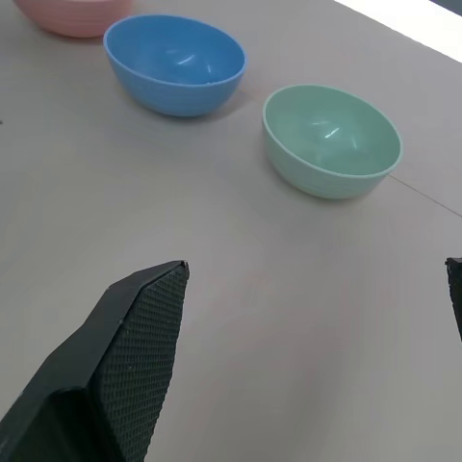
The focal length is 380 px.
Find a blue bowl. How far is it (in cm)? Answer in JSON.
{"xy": [178, 64], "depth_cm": 39.4}
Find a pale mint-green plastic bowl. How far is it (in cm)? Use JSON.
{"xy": [332, 144], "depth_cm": 38.1}
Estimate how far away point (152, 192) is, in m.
0.307
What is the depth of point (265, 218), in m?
0.318
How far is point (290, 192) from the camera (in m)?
0.343
